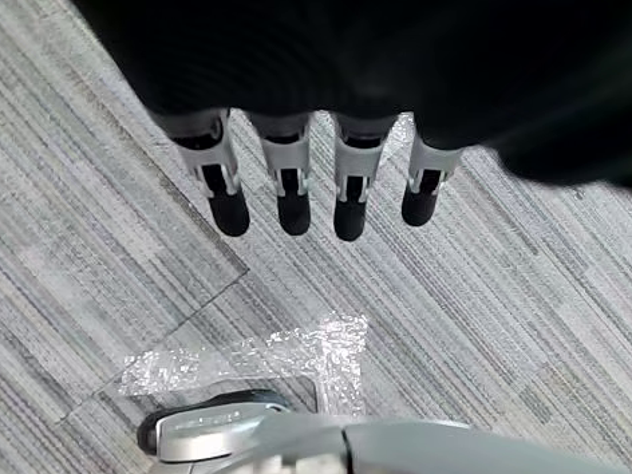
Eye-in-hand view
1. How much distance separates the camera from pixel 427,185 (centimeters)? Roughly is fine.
20 centimeters.
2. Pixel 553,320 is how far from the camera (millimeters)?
It's about 664 millimeters away.
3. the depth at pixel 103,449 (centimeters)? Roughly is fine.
Maybe 51 centimeters.
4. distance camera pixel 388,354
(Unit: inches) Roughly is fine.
It's 24 inches away.
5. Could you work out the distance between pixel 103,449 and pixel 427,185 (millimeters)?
Close to 538 millimeters.
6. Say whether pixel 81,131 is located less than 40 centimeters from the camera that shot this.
no
